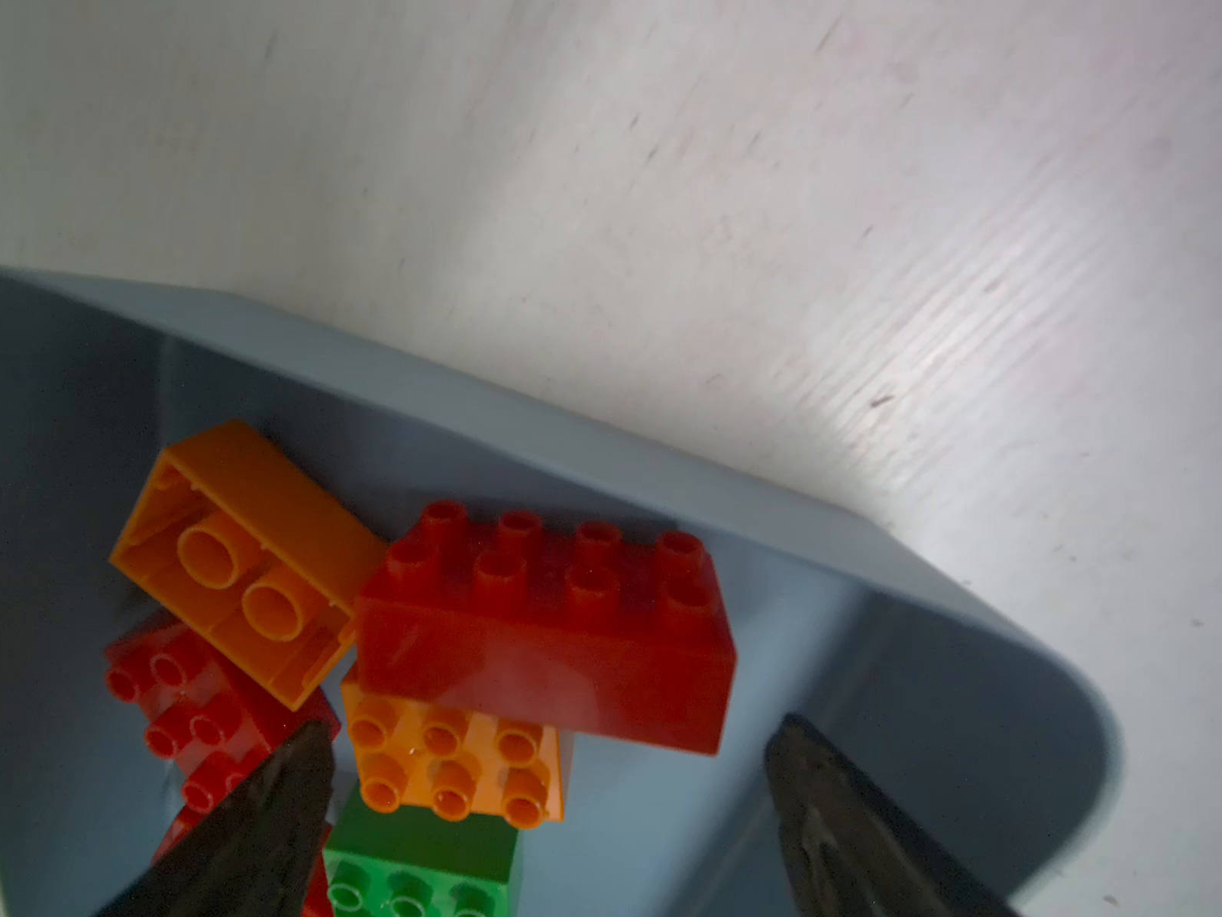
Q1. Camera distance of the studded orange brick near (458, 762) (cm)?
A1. Estimated at 11.2 centimetres.

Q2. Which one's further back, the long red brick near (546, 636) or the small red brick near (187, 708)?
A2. The small red brick, by depth.

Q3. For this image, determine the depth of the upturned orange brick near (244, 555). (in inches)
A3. Close to 4.0 inches.

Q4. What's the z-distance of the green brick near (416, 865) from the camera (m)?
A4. 0.123 metres, roughly.

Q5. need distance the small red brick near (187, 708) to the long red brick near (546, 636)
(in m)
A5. Around 0.099 metres.

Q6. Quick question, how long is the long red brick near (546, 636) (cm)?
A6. 6.5 centimetres, roughly.

